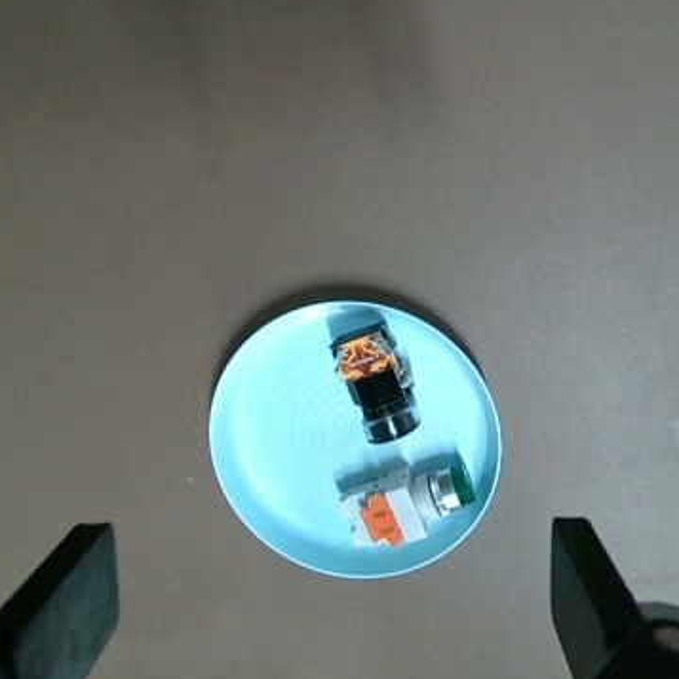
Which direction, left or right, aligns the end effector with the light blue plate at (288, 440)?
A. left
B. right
A
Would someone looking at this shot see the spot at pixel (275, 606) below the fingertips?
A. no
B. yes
B
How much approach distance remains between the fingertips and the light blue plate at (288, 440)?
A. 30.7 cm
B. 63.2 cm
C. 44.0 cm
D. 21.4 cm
A
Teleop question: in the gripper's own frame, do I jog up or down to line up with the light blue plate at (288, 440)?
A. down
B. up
A
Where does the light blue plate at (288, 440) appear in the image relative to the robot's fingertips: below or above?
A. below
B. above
B
